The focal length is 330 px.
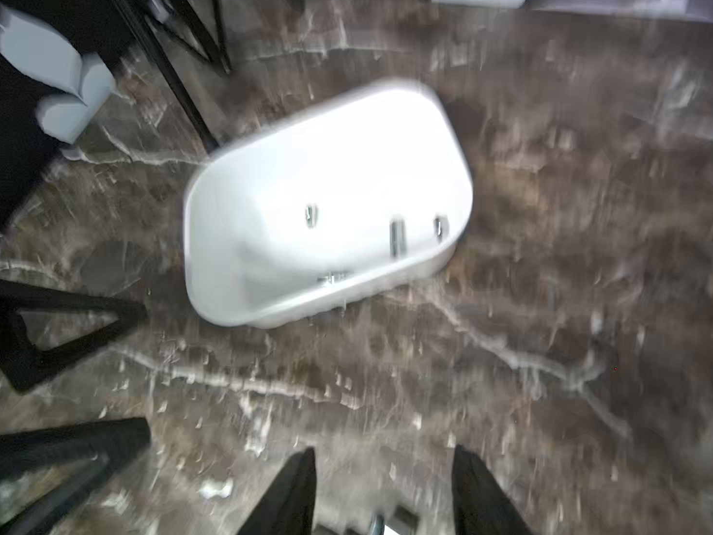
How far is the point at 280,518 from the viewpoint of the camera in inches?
2.64

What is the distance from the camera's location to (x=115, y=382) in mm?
343

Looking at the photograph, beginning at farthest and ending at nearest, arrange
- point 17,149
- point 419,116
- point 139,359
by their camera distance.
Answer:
point 17,149 > point 139,359 > point 419,116

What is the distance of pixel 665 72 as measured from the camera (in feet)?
0.922

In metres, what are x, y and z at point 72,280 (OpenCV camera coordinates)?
(-0.327, 0.014, 0.403)

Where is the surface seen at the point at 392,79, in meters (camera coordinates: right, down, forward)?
(0.042, -0.194, 0.366)

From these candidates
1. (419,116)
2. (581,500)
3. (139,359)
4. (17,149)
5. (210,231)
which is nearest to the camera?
(581,500)

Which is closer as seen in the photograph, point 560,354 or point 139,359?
point 560,354

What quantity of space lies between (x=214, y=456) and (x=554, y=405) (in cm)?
28.1

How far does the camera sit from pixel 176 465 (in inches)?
11.68

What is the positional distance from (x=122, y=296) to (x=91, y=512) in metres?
0.189

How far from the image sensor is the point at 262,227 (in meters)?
0.346

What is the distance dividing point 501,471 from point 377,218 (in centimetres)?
21.7

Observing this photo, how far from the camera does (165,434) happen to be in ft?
1.013

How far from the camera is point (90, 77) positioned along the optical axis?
533 mm

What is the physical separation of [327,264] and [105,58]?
514 millimetres

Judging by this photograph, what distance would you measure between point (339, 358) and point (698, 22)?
1.449ft

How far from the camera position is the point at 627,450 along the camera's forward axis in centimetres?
20.8

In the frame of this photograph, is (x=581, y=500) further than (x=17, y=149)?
No

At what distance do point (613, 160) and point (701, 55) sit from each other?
12.8cm

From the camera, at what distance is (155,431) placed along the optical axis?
0.312m

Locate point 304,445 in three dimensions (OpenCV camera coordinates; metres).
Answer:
(-0.042, 0.137, 0.270)
